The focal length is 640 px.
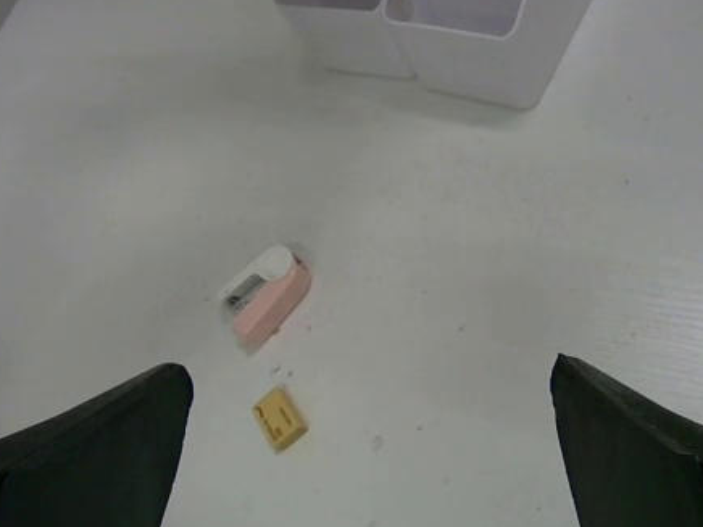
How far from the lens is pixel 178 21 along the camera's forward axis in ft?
2.04

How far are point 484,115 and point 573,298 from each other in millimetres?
147

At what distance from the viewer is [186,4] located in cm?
62.9

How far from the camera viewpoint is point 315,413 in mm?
396

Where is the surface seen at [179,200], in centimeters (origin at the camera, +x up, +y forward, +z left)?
(5.0, 52.5, 13.8)

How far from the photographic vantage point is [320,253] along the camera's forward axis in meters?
0.44

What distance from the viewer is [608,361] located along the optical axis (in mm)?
334

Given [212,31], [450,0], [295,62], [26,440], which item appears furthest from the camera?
[212,31]

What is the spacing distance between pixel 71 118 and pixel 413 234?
39.8 centimetres

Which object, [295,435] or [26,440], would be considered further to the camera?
[295,435]

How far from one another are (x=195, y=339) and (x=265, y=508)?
5.31 inches

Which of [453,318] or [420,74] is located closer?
[453,318]

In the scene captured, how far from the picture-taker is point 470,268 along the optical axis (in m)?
0.39

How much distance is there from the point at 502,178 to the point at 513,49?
8.0cm

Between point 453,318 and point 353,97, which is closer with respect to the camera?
point 453,318

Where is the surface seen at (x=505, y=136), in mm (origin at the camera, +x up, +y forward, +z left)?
(84, 418, -101)

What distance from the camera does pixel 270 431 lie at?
15.49 inches

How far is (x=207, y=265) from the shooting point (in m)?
0.48

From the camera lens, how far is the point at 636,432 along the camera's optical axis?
0.309 ft

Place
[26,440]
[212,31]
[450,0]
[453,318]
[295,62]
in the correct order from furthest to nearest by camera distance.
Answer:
[212,31] > [295,62] > [450,0] > [453,318] > [26,440]

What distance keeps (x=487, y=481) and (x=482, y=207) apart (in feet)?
0.55

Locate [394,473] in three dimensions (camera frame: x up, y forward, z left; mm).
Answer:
(-120, 360, -25)

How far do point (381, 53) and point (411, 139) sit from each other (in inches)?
2.55
